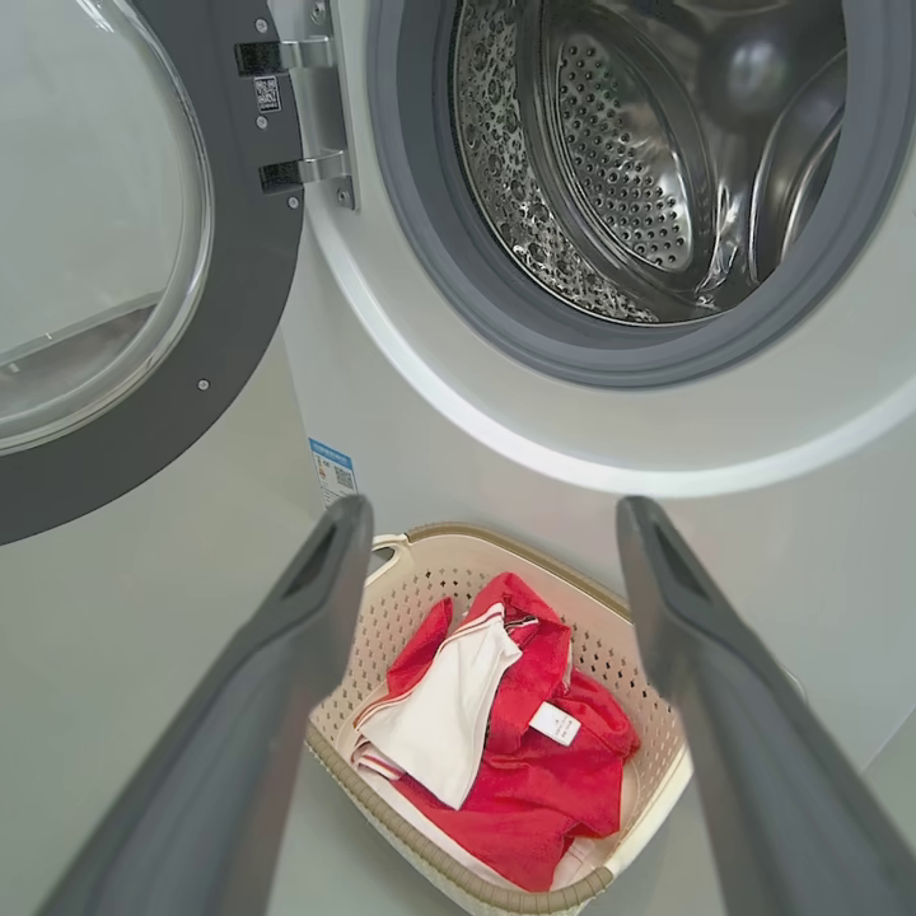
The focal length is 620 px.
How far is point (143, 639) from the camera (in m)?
0.650
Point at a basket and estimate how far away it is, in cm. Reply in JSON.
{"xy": [445, 561], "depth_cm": 56.5}
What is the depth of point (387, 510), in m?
0.639
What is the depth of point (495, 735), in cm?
45.4
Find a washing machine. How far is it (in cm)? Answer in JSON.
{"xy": [140, 269], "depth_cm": 37.7}
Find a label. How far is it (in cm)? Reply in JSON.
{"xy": [337, 478], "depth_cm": 66.7}
